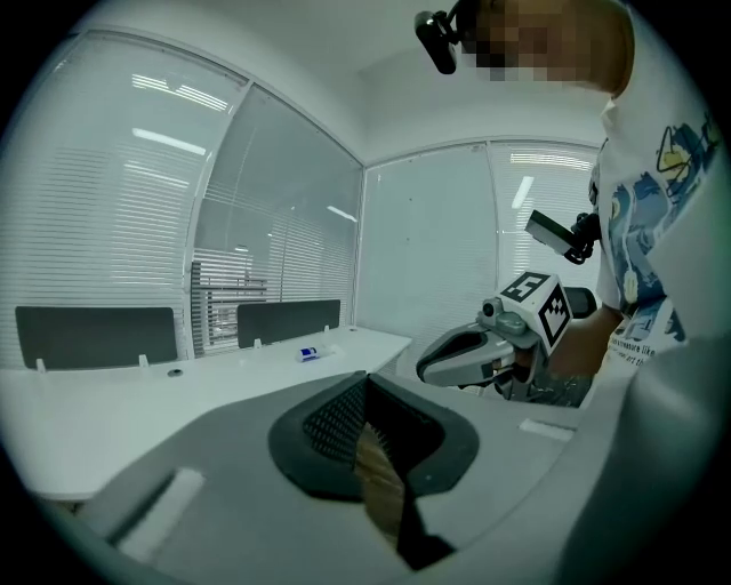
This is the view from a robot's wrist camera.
[INFO] the surface at column 238, row 155 distance from lens: 657mm
[INFO] the surface at column 418, row 217 distance from lens: 1280mm
[INFO] the surface at column 326, row 143 distance from lens: 1129mm
[INFO] the surface at column 227, row 383 distance from lens: 487mm
[INFO] the surface at column 337, row 283 distance from lens: 1405mm
[INFO] the surface at column 508, row 206 distance from lens: 929mm
[INFO] the surface at column 313, row 218 depth (from camera): 1142mm
